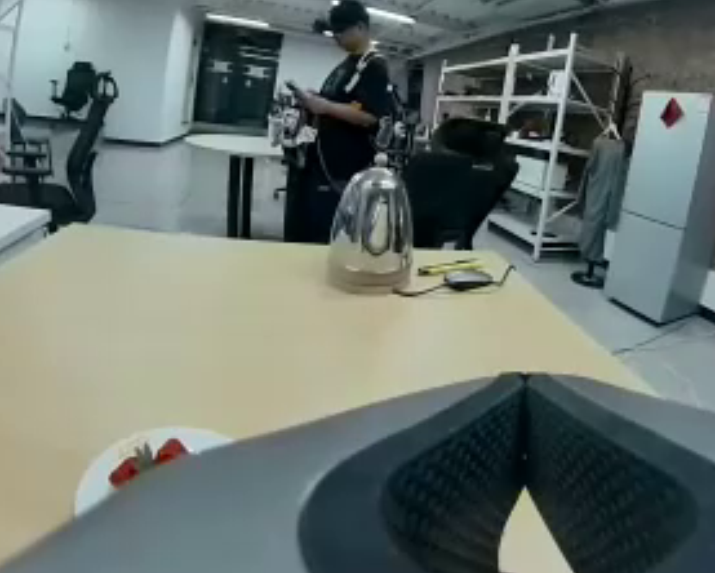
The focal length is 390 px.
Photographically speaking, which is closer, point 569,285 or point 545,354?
point 545,354

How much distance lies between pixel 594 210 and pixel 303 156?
6.658 feet

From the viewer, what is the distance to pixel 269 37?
502.3cm

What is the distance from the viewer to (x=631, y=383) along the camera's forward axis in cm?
44.7

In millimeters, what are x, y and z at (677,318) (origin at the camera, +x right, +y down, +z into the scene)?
(2046, 333, 2030)

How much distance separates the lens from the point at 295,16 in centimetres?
485.8

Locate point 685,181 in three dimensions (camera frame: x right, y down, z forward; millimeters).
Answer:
(1822, -532, 1616)

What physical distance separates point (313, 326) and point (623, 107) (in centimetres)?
322.2

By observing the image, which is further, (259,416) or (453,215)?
(453,215)

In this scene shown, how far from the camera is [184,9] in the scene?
508.2cm

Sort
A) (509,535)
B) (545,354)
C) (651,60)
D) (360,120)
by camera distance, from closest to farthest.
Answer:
(509,535)
(545,354)
(360,120)
(651,60)

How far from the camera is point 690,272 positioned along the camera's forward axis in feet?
6.167

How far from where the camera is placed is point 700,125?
144.5 centimetres

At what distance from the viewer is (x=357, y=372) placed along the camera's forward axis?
50.2 centimetres

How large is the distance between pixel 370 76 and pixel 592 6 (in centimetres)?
275.7

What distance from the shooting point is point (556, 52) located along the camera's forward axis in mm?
2467

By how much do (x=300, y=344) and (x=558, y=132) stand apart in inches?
114.47

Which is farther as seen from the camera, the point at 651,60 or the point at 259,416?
the point at 651,60

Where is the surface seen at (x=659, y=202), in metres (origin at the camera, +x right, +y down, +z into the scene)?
(1.778, -0.444, 1.818)

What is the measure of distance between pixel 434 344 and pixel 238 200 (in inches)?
92.79

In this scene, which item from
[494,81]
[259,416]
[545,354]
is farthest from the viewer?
[494,81]

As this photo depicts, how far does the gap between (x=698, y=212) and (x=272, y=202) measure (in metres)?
3.679

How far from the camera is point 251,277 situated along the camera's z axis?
732 millimetres
